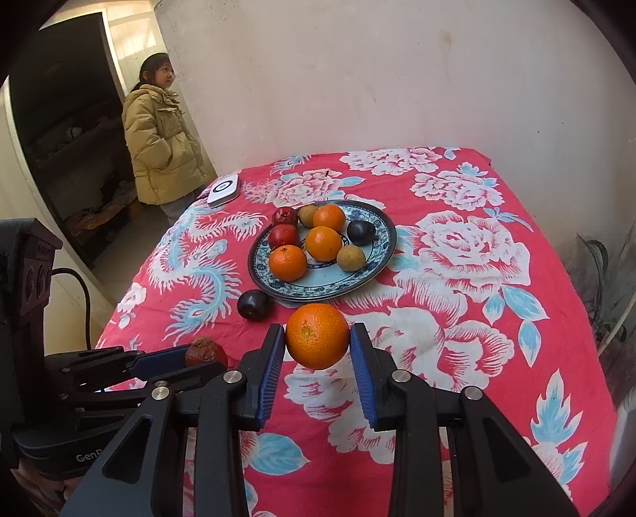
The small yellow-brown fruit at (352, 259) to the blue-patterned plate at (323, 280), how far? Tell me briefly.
Estimated: 3.3 cm.
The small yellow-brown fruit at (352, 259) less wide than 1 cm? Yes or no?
no
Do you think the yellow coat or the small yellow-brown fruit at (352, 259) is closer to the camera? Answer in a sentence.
The small yellow-brown fruit is in front.
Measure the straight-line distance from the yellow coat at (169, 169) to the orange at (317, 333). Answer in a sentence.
I get 98.6 cm.
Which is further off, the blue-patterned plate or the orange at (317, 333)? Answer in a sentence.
The blue-patterned plate is more distant.
